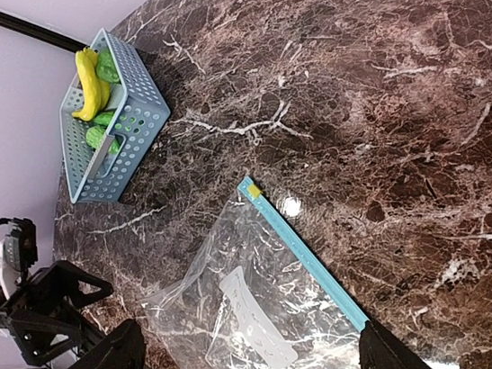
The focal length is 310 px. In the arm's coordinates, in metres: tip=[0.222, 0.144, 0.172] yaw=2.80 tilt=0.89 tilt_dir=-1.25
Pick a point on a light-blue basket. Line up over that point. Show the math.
Light-blue basket: at (100, 174)
Where the gripper would land: (379, 283)
Error right in the picture ≈ -0.364 m
Error up in the picture ≈ 0.135 m
Picture right, in the arm's axes = (cos(yaw), sin(yaw)) = (cos(2.80), sin(2.80)) = (-0.942, 0.335)
Picture up, in the arm's axes = (-sin(yaw), cos(yaw)) = (-0.335, -0.942)
Move = error right × picture right + error up × picture up = -0.364 × (-0.942, 0.335) + 0.135 × (-0.335, -0.942) = (0.298, -0.249) m
Target = tip + move = (0.222, 0.144) + (0.298, -0.249) = (0.520, -0.105) m
Length of the move = √(0.298² + (-0.249)²) = 0.388 m
Lined up to begin with (within 0.02 m)? 0.388 ≥ 0.02, so no
